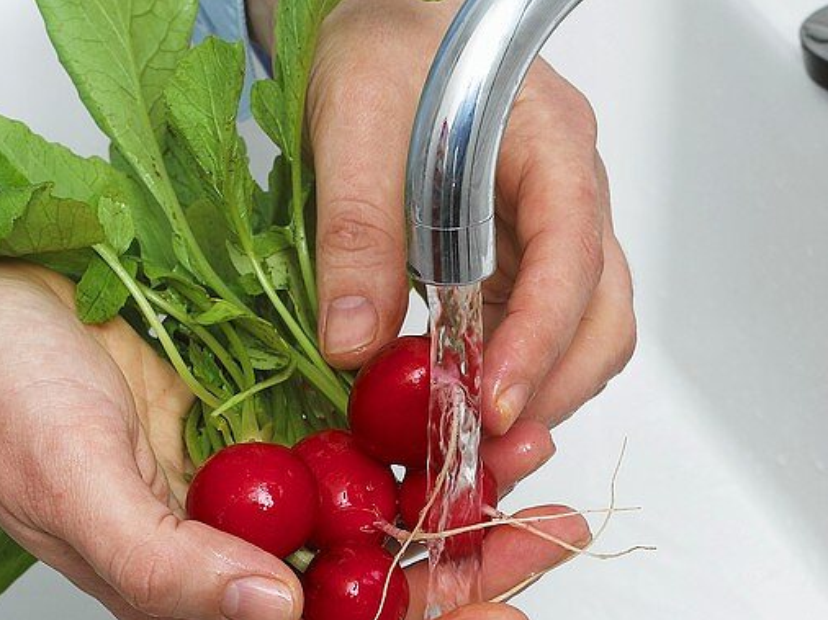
[request] is point (280, 314) closer than 1700 mm to the camera
True or false?
[reply] true
[request] How long would a straight line from the red radish at (257, 496) to point (144, 139) be? Roughly is fine.
[reply] approximately 137 mm
[request] Kindly provide the distance between point (490, 25) and point (280, 314). Roughly is fine.
[reply] approximately 188 mm
[request] what depth is the red radish at (257, 496) at
Roughly is fine.
[reply] approximately 965 mm
